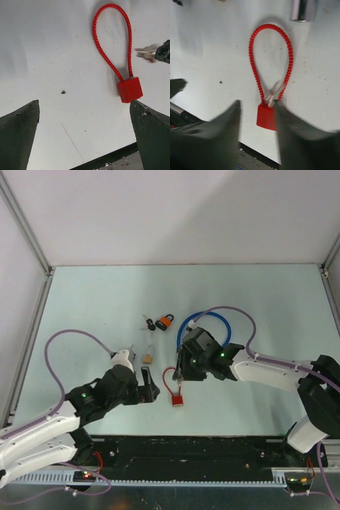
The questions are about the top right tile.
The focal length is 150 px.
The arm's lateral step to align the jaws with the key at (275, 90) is 2.4cm right.
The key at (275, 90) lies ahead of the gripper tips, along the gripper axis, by 4.6cm.
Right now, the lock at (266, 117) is 6.6cm from the gripper tips.
